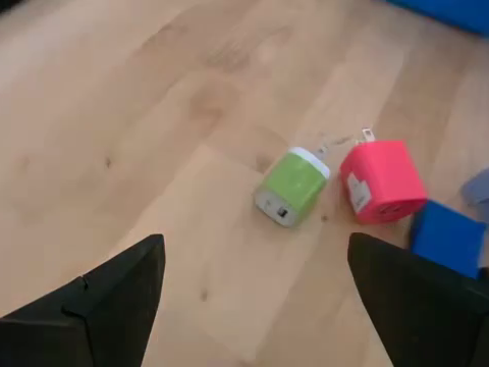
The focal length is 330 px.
Q1. If you measured the green charger with a tape, what would you get along its longest side?
A1. Approximately 1.7 inches.

Q2. Hey, how wide's the green charger?
A2. Approximately 1.2 inches.

